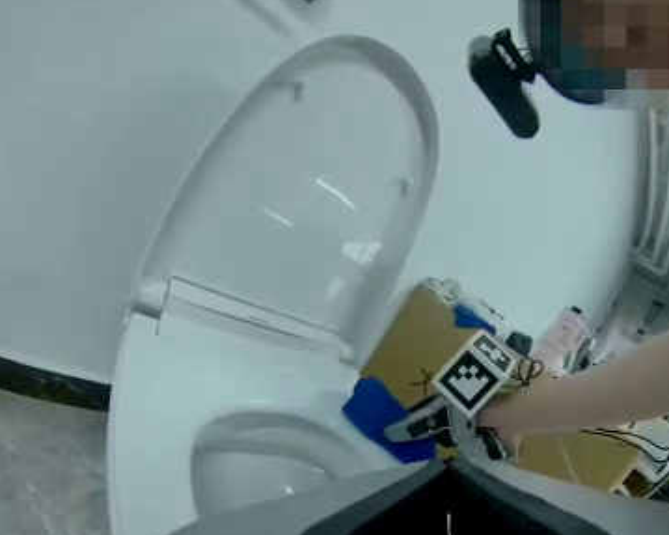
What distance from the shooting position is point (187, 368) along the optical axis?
32.1 centimetres

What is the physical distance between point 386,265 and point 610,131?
165.9cm

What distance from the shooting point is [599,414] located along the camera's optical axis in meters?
0.175

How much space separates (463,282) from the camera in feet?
3.374

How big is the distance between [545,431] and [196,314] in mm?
470

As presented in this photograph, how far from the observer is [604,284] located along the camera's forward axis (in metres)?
2.032

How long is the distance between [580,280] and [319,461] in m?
2.282

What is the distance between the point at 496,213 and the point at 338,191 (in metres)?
0.752

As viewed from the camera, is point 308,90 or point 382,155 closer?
point 308,90

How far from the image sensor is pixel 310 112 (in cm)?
44.3

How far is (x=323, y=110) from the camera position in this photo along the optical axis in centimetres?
45.0

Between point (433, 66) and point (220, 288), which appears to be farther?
point (433, 66)

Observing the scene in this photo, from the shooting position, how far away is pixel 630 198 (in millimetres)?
1506

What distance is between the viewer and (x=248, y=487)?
36.7cm

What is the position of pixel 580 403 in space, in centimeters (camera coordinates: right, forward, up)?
(24.8, 19.3, -13.7)

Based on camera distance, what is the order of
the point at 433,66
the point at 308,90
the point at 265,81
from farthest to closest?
the point at 433,66
the point at 308,90
the point at 265,81

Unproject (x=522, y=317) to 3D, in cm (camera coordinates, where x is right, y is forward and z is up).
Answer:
(110.5, 140.4, -27.5)

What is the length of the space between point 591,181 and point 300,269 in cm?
168.7

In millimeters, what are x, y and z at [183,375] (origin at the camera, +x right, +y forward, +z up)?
(-176, 309, -112)

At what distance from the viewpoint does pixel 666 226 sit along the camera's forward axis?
58.42 inches

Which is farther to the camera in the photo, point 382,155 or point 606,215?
point 606,215

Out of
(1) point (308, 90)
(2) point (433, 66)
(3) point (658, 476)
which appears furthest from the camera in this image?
(3) point (658, 476)

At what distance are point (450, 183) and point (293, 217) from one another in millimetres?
561
